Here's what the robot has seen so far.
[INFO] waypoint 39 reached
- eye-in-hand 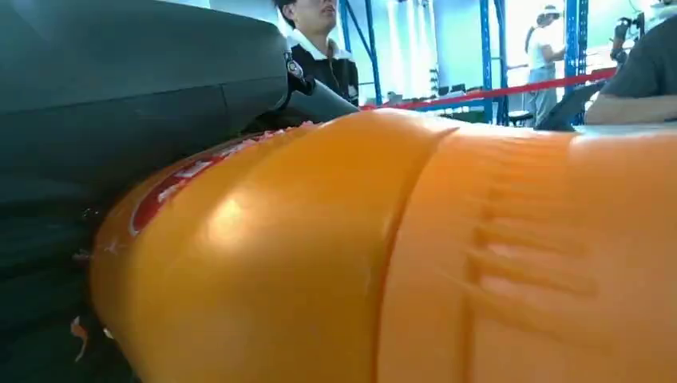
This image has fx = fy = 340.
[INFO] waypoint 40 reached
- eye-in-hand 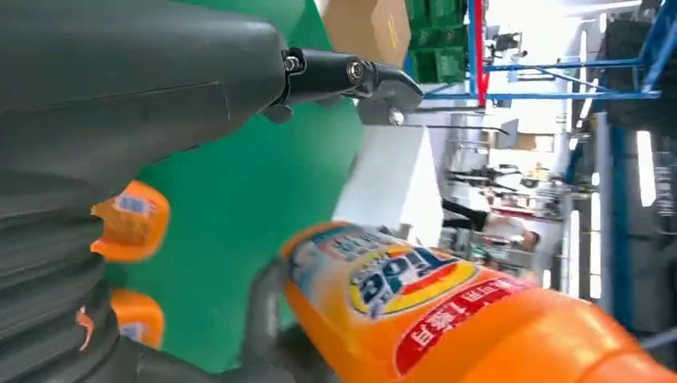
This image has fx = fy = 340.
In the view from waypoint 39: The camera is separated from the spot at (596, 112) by 0.95m.
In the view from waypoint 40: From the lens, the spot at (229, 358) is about 0.53m away.
